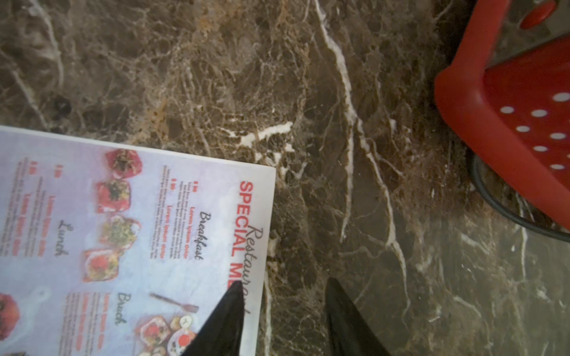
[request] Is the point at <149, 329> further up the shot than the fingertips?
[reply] No.
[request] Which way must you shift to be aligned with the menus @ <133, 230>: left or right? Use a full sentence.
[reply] To line up with the menus @ <133, 230>, the gripper must shift left.
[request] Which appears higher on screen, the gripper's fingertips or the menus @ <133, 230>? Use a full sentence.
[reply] The menus @ <133, 230> is higher in the 2D image.
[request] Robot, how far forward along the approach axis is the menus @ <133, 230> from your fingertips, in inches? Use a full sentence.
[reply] The approach depth from the fingertips to the menus @ <133, 230> is about 1 in.
